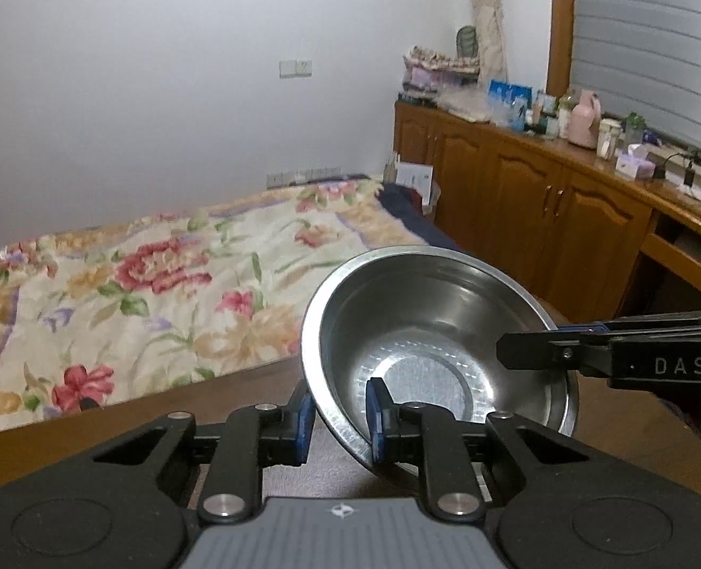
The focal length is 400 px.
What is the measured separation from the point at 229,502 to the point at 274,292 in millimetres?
815

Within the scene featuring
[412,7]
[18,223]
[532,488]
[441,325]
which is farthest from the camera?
[412,7]

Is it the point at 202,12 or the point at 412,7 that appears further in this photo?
the point at 412,7

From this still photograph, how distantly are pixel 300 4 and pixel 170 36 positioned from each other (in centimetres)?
62.1

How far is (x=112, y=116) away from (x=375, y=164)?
138.5 cm

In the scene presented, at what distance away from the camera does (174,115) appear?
1.563 m

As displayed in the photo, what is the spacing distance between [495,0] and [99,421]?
2154 millimetres

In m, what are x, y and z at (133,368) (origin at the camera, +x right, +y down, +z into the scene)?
(-0.391, 0.149, 0.634)

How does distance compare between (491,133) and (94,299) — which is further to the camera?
(491,133)

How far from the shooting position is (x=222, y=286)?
86.3cm

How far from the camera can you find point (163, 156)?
163.0cm

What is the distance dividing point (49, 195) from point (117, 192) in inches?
13.79

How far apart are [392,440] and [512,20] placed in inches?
83.70

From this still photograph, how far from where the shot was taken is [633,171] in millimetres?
1004

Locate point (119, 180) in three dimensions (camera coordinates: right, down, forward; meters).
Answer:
(-1.058, -0.491, 1.578)

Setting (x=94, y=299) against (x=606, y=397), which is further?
(x=94, y=299)

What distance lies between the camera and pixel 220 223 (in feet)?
3.692

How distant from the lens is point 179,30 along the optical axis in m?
1.368

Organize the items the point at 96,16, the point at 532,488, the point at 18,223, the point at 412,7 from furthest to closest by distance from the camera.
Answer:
the point at 412,7
the point at 18,223
the point at 96,16
the point at 532,488

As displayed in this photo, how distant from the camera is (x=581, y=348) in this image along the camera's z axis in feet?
0.471

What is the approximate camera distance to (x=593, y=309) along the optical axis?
1178 millimetres

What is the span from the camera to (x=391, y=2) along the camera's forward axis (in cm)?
168.6

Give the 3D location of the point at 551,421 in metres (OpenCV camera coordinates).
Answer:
(0.094, 0.063, 0.161)
